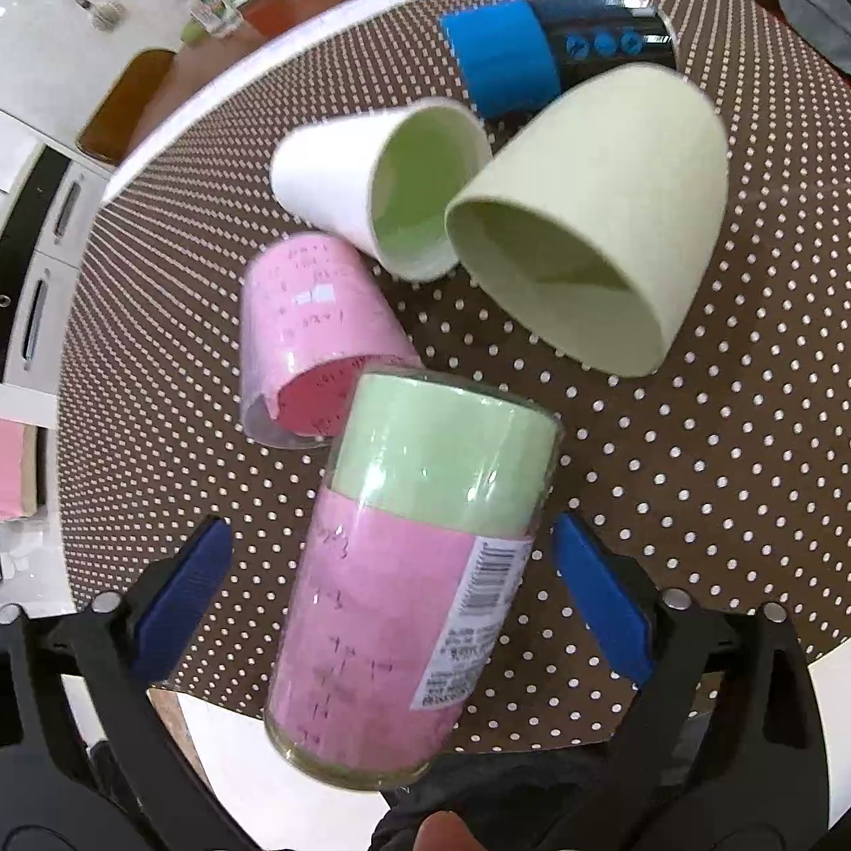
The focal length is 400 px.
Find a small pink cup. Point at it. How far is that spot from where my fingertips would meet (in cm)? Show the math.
Where the fingertips would meet: at (395, 514), depth ≈ 12.9 cm
Small pink cup: at (311, 341), depth ≈ 12.4 cm
Forward = object depth - fingertip depth = 12.4 - 12.9 = -0.5 cm
Right of the fingertips ≈ -2.6 cm
Down from the fingertips ≈ -5.6 cm
Total distance = √(forward² + right² + down²) = √((-0.5)² + (-2.6)² + (-5.6)²) = 6.2 cm
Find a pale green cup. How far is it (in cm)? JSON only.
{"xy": [593, 222], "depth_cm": 7.3}
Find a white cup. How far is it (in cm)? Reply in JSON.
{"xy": [370, 183], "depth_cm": 11.5}
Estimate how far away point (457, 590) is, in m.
0.09
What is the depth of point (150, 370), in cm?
25.7
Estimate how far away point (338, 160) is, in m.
0.13
